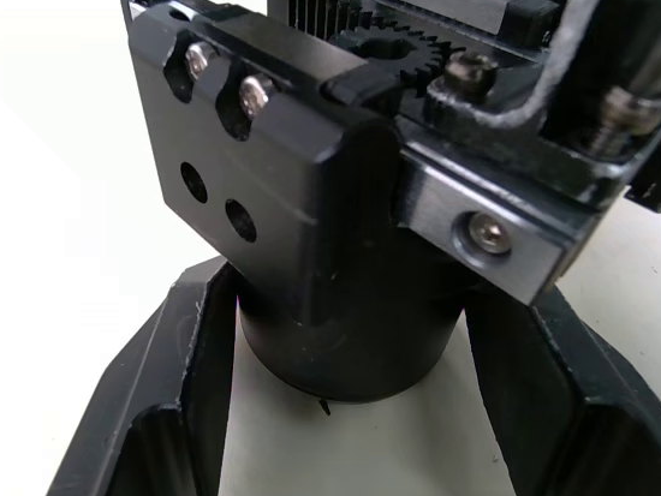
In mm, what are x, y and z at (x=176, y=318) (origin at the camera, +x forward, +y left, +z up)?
(67, 22, -10)

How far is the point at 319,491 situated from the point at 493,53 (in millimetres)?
77

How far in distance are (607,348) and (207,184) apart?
58 millimetres

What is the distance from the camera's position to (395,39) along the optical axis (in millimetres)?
65

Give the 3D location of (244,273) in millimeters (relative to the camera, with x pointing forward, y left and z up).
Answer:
(67, 12, -4)

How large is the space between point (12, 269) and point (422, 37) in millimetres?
109

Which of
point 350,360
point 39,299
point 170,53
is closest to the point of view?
point 170,53

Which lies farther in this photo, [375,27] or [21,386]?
[21,386]

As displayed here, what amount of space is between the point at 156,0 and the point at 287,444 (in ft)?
0.261

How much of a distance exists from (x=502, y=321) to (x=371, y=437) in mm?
35

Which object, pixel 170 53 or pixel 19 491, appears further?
pixel 19 491

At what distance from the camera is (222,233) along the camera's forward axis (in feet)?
0.217

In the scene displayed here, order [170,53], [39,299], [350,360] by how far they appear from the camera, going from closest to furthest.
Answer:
[170,53]
[350,360]
[39,299]

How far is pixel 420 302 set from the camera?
72 mm

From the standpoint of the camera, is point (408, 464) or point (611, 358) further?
point (408, 464)

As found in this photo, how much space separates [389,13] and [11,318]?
102mm

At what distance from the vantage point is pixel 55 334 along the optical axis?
102 mm

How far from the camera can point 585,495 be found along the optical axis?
6.3 centimetres

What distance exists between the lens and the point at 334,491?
0.085 metres

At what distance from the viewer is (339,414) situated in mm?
94

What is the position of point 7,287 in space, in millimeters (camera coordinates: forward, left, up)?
(110, 77, -10)

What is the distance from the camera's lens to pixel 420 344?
0.270 feet

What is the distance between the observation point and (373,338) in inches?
3.01
